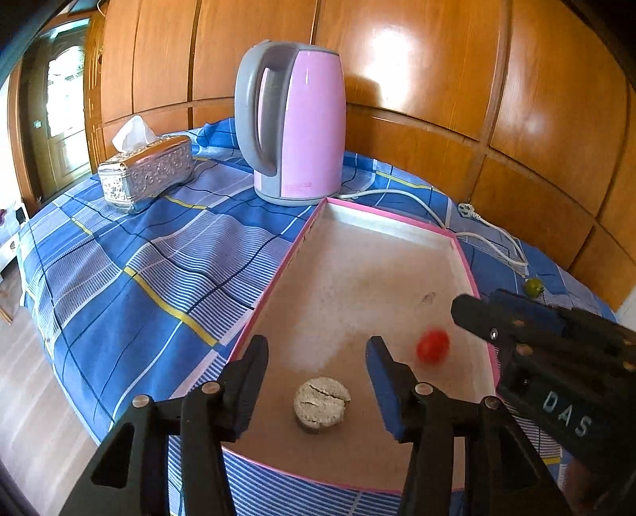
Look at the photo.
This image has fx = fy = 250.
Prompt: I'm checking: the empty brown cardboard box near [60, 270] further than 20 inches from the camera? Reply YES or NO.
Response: no empty brown cardboard box visible

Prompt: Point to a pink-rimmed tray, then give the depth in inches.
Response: [397, 278], 9.9 inches

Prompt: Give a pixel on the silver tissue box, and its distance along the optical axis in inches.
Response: [145, 173], 12.1 inches

